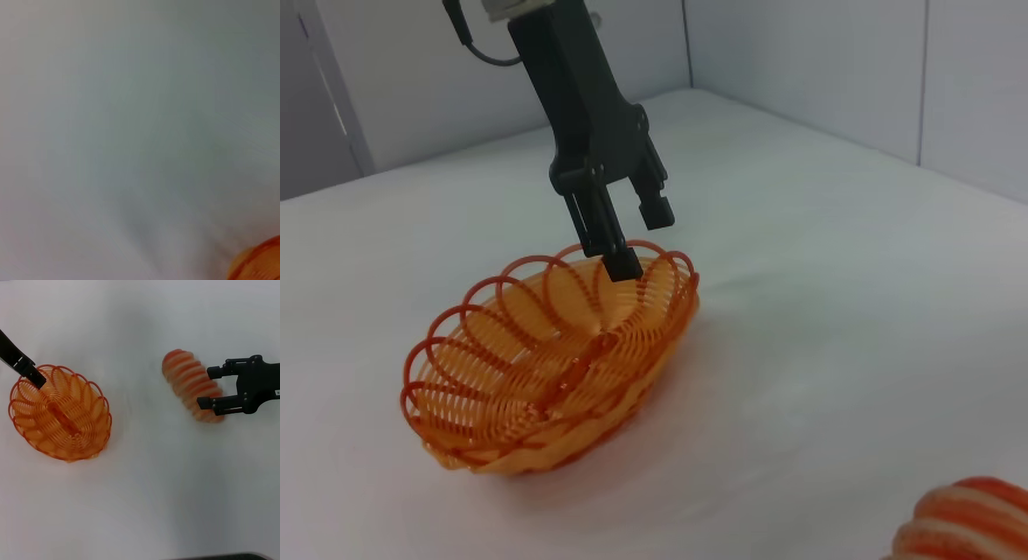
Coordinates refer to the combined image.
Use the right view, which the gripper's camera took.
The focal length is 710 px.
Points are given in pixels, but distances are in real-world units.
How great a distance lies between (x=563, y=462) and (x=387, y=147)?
1.786ft

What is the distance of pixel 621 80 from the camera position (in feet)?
2.820

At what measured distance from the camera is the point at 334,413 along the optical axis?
1.340 ft

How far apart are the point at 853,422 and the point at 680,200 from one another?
1.000ft

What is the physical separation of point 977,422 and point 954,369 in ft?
0.132

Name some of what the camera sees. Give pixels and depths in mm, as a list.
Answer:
- basket [549,360]: 412 mm
- bread [969,526]: 240 mm

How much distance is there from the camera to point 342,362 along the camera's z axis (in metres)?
0.455

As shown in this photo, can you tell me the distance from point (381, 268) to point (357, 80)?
26.8cm

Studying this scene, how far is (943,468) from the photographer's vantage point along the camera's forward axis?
1.016ft

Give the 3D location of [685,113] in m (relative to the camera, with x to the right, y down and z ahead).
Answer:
(0.027, -0.194, 0.814)

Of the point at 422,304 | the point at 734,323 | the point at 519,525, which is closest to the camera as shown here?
the point at 519,525

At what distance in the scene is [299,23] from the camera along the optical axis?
29.33 inches

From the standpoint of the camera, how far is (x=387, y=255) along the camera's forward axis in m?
0.589

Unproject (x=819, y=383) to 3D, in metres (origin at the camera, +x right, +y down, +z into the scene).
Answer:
(0.083, 0.053, 0.370)

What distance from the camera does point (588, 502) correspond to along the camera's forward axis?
322 millimetres

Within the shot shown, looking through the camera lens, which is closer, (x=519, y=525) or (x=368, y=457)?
(x=519, y=525)

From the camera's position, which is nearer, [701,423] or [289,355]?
[701,423]

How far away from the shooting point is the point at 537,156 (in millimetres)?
758
